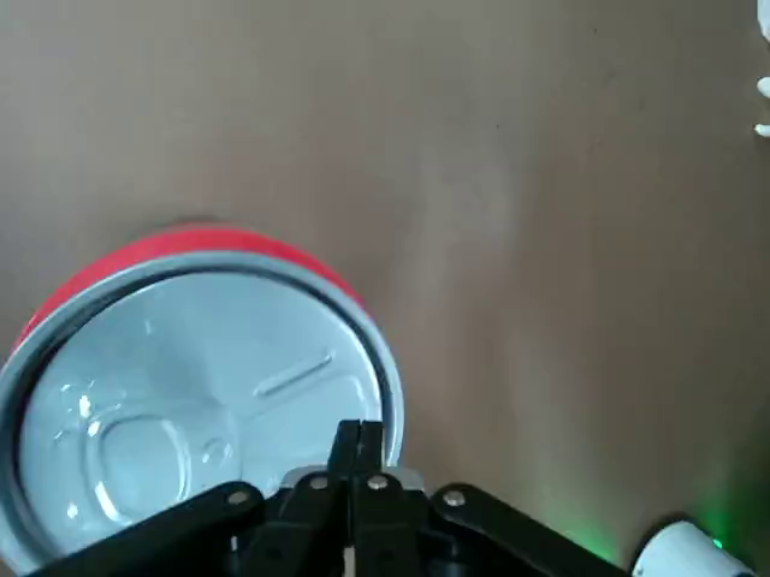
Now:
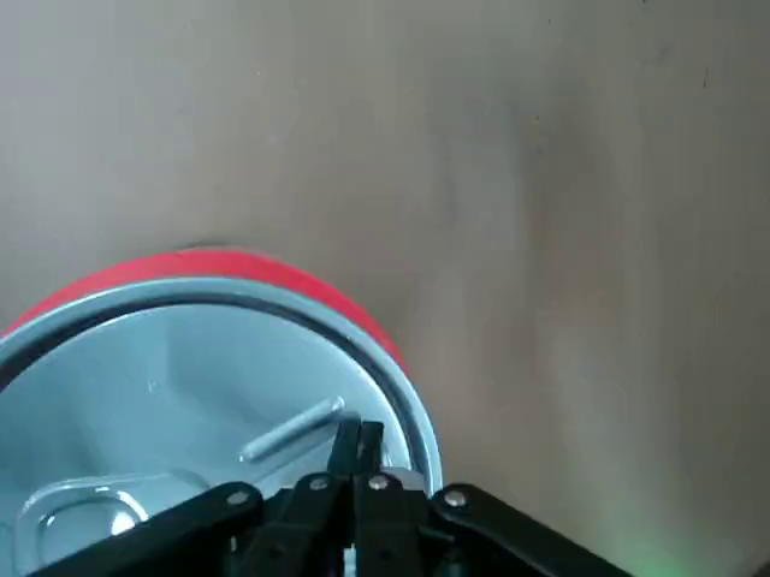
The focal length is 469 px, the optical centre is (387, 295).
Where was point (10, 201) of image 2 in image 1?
[18, 167]
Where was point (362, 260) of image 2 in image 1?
[338, 242]
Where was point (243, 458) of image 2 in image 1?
[256, 393]
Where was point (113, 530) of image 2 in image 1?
[150, 443]
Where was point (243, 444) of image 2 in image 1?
[255, 382]
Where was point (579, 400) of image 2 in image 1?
[517, 375]
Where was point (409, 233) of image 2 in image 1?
[380, 221]
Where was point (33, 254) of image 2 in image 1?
[38, 218]
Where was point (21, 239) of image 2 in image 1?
[27, 204]
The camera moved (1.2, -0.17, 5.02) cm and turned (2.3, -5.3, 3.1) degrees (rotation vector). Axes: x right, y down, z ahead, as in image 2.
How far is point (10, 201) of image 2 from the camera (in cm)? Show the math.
Same point in image 1: (18, 167)
Lens distortion: small
With the camera's turn undone = (18, 167) rotated by (-2.3, 5.3, -3.1) degrees = (81, 212)
Shift in x = 81 − 10 = 71 px
Pixels from centre = 81 − 387 = -306 px
Depth = (focal length × move right − pixels from centre × move ahead) / shift = (469 × 1.2 − (-306) × 5.02) / 71 = (562.8 − (-1536.12)) / 71 = 2098.92 / 71 = 29.6 cm
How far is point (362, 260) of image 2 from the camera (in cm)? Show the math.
Same point in image 1: (338, 242)
Lens distortion: small
With the camera's turn undone = (338, 242) rotated by (-2.3, 5.3, -3.1) degrees = (379, 263)
Shift in x = 379 − 362 = 17 px
Pixels from centre = 379 − 387 = -8 px
Depth = (focal length × move right − pixels from centre × move ahead) / shift = (469 × 1.2 − (-8) × 5.02) / 17 = (562.8 − (-40.16)) / 17 = 602.96 / 17 = 35.5 cm
